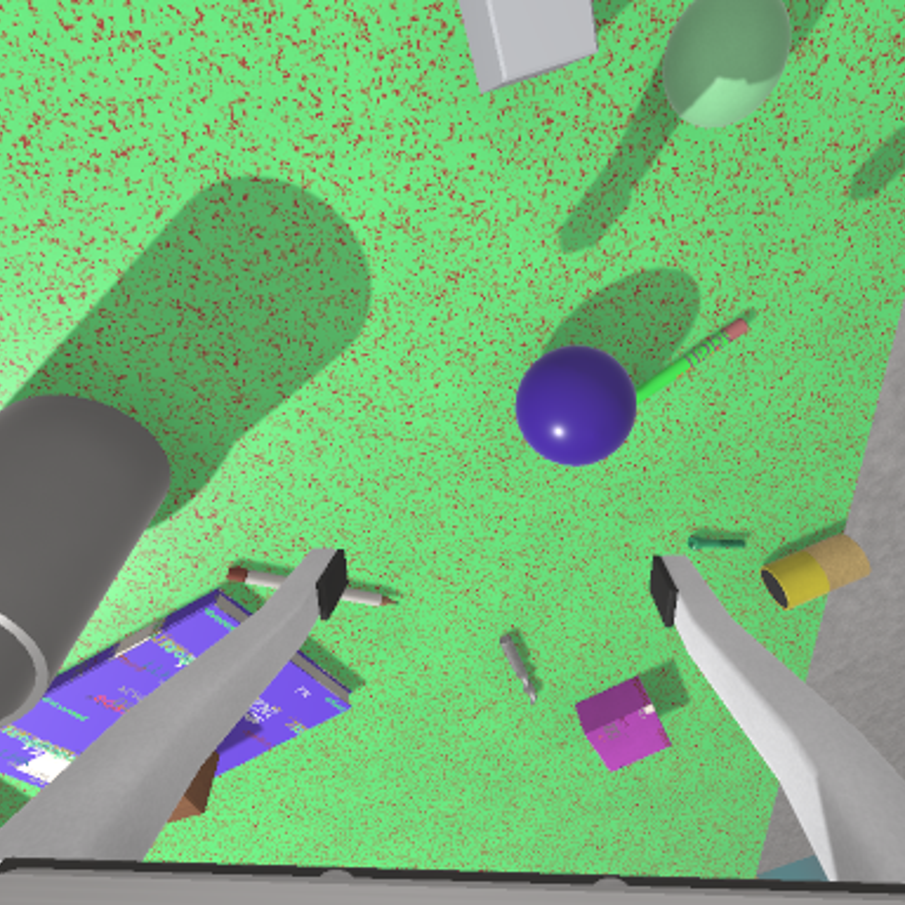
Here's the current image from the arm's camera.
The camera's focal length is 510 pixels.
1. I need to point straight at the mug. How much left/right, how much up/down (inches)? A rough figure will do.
6 inches to the left and 0 inches up in the tool frame.
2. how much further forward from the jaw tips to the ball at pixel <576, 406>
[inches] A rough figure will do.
Around 3 inches forward.
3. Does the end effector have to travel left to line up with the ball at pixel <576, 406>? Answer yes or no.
no
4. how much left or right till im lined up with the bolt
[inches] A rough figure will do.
Looks like 6 inches to the right.
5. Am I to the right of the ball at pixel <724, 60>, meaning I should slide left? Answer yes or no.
no
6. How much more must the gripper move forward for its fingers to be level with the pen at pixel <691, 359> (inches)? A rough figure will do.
Roughly 5 inches ahead of the tips.
